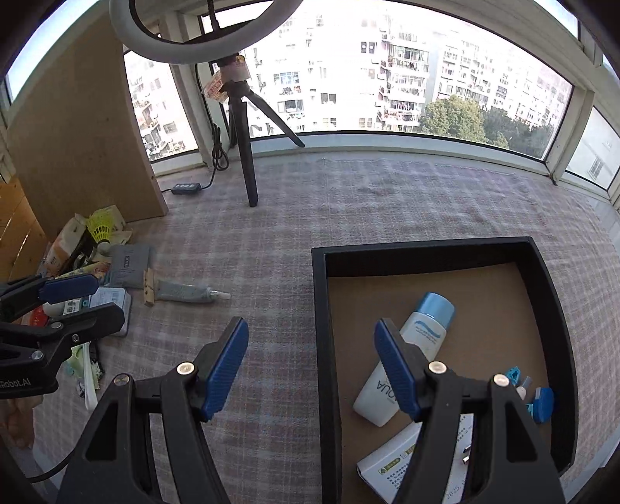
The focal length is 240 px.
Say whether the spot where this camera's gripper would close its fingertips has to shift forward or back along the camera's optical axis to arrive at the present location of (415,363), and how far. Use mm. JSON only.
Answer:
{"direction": "back", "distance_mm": 53}

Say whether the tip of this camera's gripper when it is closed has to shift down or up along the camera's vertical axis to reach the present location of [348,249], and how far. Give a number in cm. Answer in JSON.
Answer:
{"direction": "up", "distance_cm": 4.5}

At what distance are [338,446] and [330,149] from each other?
445 mm

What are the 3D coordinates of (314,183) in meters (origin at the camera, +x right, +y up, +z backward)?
(0.006, 0.120, -0.371)

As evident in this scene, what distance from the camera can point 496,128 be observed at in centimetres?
35.9

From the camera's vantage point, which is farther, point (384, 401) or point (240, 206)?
point (240, 206)

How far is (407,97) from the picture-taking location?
13.70 inches

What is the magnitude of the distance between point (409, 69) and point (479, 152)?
246 mm

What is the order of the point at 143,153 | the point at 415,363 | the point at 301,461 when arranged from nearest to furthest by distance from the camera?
the point at 415,363, the point at 301,461, the point at 143,153

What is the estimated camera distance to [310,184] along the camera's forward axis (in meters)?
0.37

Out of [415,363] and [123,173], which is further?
[123,173]

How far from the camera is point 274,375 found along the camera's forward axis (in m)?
0.22

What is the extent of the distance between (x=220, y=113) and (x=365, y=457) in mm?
541

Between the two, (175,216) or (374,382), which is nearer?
(374,382)

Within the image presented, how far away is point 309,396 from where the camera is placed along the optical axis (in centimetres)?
20.5

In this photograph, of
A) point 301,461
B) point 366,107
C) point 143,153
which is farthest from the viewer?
point 366,107

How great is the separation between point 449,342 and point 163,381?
0.855 feet

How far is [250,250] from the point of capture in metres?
0.30

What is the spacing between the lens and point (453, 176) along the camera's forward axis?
372 millimetres

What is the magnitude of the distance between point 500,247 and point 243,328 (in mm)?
310

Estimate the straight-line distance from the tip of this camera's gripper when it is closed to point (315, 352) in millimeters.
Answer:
117

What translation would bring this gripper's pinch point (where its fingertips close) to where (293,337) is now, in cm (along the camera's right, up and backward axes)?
(-2.0, -4.7, -11.1)

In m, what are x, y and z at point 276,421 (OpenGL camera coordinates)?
(-0.034, -0.159, -0.192)

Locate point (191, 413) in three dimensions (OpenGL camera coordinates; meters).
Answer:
(-0.035, -0.046, -0.053)

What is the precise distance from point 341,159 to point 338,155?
15 mm

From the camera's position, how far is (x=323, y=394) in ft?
0.54

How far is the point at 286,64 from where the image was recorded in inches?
12.07
